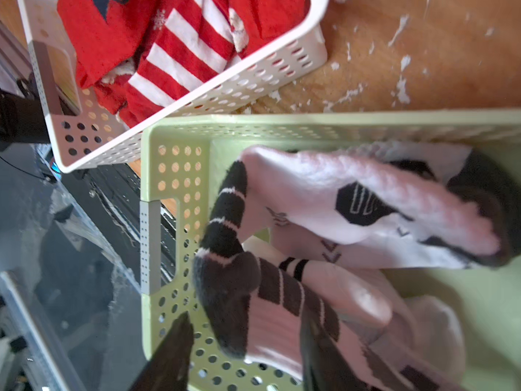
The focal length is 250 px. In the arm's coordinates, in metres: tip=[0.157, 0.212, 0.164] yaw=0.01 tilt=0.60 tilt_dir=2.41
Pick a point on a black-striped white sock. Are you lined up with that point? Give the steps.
Black-striped white sock: at (229, 287)
Spot straight below the gripper: (288, 274)
Error right in the picture ≈ -0.014 m
Error up in the picture ≈ 0.008 m (measured in the arm's xy plane; from this camera angle, the point appears below the landing spot)
Picture right, in the arm's axes = (cos(yaw), sin(yaw)) = (cos(0.01), sin(0.01)) = (1.000, 0.010)
Picture up, in the arm's axes = (-sin(yaw), cos(yaw)) = (-0.010, 1.000)
Move = error right × picture right + error up × picture up = -0.014 × (1.000, 0.010) + 0.008 × (-0.010, 1.000) = (-0.014, 0.008) m
New position = tip + move = (0.157, 0.212) + (-0.014, 0.008) = (0.143, 0.220) m
Length of the move = √((-0.014)² + 0.008²) = 0.016 m
Lined up (within 0.02 m)? 0.016 < 0.02, so yes
